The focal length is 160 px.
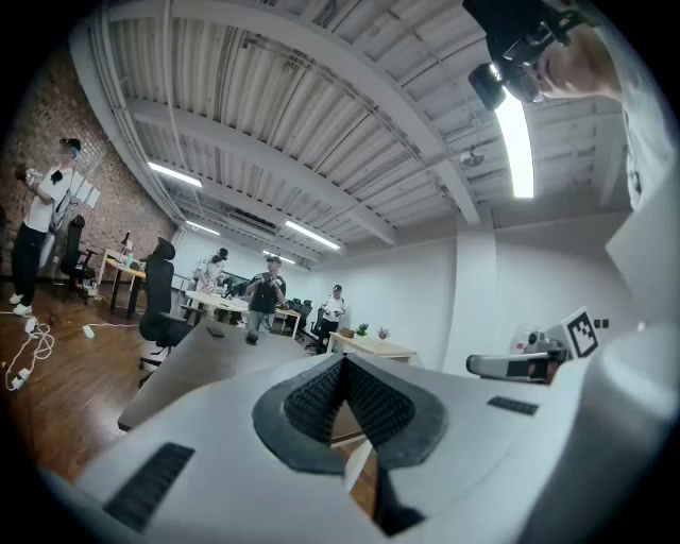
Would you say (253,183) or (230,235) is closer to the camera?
(253,183)

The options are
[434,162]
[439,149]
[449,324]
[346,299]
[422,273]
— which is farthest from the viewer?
[346,299]

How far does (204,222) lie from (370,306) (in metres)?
5.77

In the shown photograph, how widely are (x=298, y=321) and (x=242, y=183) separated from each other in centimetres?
348.2

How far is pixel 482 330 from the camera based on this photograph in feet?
4.86

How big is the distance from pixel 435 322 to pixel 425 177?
2078mm

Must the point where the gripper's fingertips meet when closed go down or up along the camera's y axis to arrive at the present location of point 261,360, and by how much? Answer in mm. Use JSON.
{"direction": "down", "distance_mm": 429}

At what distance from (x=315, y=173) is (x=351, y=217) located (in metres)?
0.93

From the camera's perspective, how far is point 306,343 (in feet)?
12.95

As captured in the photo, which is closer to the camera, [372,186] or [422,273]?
[372,186]

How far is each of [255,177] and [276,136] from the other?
116.5 cm

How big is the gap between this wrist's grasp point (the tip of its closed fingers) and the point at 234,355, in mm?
907

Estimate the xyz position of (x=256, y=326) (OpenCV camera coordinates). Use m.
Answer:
(-1.206, 0.754, 2.048)

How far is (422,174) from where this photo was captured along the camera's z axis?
5.974 feet

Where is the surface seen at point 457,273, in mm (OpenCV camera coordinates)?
(1574, 3, 1928)

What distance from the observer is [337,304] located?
11.686 ft

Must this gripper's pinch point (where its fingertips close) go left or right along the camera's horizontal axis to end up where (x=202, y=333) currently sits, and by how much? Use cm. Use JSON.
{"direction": "left", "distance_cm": 86.5}

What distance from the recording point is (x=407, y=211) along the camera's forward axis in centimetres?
264.1

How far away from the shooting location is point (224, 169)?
7.737 ft

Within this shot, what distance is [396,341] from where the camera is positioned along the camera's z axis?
2.58 meters

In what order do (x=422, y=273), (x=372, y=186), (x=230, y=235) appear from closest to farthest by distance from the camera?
(x=372, y=186), (x=422, y=273), (x=230, y=235)

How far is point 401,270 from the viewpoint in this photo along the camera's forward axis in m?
2.96

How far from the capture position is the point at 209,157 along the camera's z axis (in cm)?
205.0

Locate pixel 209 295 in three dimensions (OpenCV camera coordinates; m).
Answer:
(-2.141, 0.366, 2.158)

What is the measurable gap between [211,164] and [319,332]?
13.946 ft

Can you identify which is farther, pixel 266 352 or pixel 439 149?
pixel 439 149

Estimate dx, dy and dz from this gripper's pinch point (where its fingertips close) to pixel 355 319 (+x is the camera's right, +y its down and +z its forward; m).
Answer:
(0.287, 0.983, 3.417)
